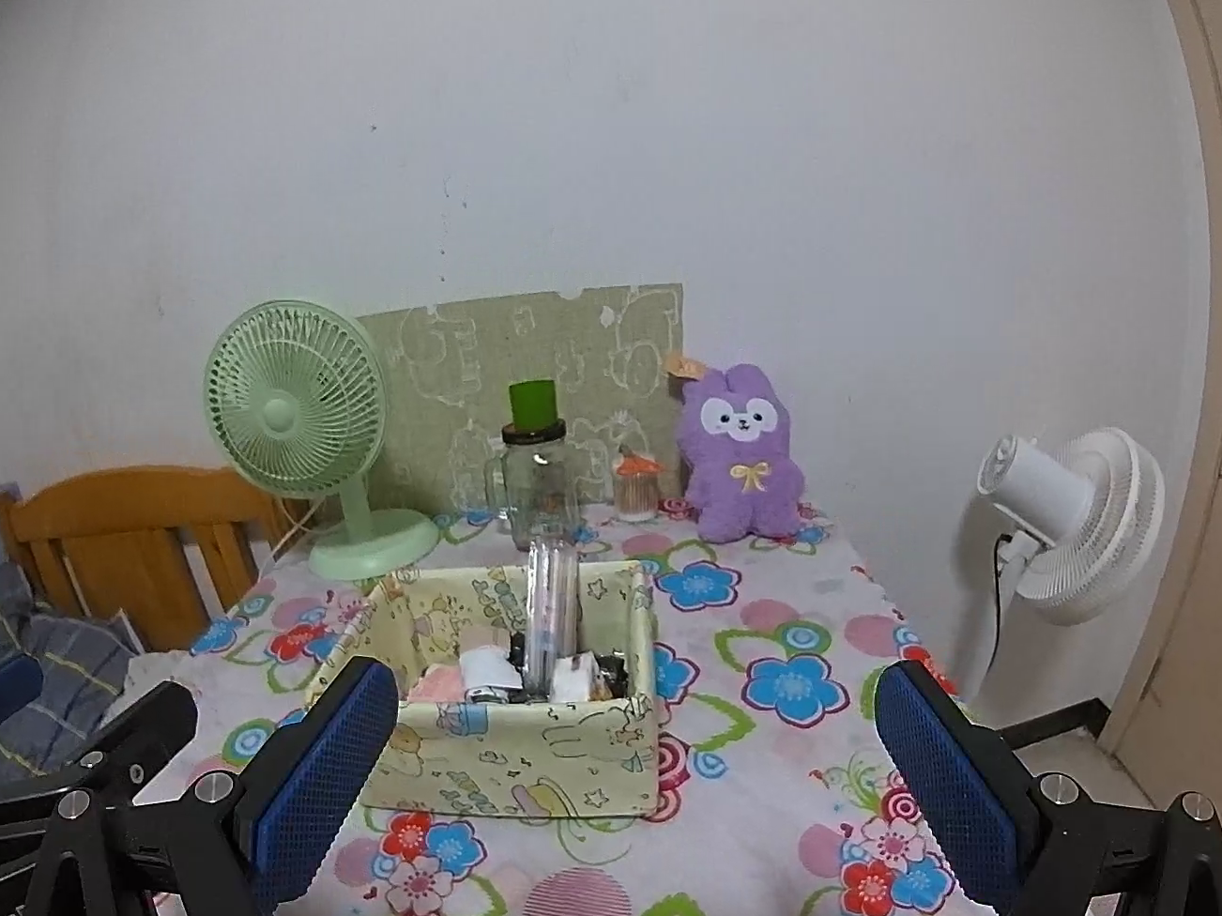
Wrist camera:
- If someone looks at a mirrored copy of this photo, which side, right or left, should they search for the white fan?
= left
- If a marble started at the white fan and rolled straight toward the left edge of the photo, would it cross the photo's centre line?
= yes
